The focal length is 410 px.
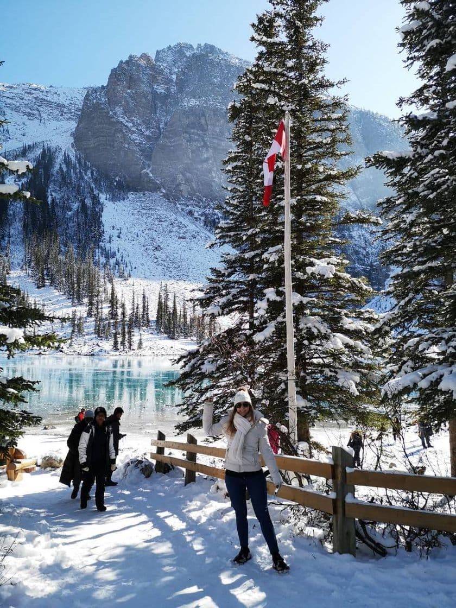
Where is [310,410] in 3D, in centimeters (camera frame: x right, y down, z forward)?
(211, 270, 1051)

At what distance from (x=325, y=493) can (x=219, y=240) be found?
10.4m

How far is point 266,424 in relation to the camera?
4742 mm

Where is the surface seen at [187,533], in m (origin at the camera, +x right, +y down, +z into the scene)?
(-0.58, 3.28, 5.88)

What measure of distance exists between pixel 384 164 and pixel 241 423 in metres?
6.12

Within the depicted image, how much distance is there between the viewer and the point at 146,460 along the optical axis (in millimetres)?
10969

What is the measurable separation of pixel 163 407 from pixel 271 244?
27.8 metres

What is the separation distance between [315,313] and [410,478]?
25.5 feet

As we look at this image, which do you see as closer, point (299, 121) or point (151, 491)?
point (151, 491)

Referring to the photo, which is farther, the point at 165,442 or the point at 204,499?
the point at 165,442

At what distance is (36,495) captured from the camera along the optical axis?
9.34 metres

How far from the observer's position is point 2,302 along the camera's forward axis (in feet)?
22.1

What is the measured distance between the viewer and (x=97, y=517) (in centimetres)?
715

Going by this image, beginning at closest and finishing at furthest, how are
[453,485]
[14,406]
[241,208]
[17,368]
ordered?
[453,485] → [14,406] → [241,208] → [17,368]

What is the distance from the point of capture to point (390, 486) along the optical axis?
14.1 feet

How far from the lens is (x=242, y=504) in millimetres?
4609

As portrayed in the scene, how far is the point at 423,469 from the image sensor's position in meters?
6.72

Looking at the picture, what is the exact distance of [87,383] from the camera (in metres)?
51.1

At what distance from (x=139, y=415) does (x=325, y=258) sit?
84.2ft

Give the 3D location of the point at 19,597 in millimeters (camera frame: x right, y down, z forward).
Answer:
(-1891, 2664, 3738)

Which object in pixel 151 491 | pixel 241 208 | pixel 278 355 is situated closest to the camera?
pixel 151 491

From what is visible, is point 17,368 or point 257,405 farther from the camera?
point 17,368

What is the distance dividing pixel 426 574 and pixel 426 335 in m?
5.50
